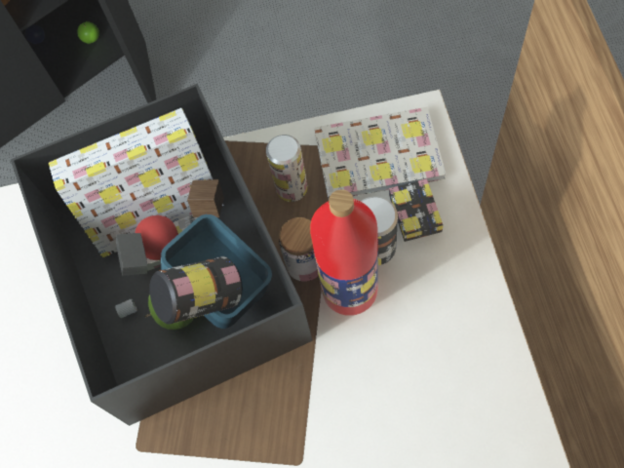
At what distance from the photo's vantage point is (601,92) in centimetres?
104.8

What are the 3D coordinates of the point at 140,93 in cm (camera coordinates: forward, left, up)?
(234.2, 51.3, 42.3)

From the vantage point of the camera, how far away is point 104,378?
1.123 metres

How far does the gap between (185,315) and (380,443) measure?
13.37 inches

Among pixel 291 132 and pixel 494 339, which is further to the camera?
pixel 291 132

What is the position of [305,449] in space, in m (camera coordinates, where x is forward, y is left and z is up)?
(1.127, 0.009, -0.314)

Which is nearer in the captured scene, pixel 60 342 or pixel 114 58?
pixel 60 342

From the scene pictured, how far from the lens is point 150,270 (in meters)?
1.260

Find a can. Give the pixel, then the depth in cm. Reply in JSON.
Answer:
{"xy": [195, 290], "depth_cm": 104.9}

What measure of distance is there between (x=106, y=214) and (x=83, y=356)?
0.240 m

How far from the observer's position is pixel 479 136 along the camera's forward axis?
7.186ft

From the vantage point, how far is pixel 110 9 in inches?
74.39

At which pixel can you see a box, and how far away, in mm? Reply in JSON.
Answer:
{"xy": [415, 210], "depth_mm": 1240}

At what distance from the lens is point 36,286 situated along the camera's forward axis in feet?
4.159

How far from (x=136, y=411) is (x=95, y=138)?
16.47 inches

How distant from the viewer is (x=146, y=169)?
116.4 cm

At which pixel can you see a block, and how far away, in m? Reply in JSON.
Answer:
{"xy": [206, 198], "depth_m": 1.185}

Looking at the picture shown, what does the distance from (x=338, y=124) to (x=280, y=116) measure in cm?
96.3

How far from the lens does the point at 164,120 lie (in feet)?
3.844

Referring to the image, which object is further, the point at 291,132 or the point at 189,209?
the point at 291,132
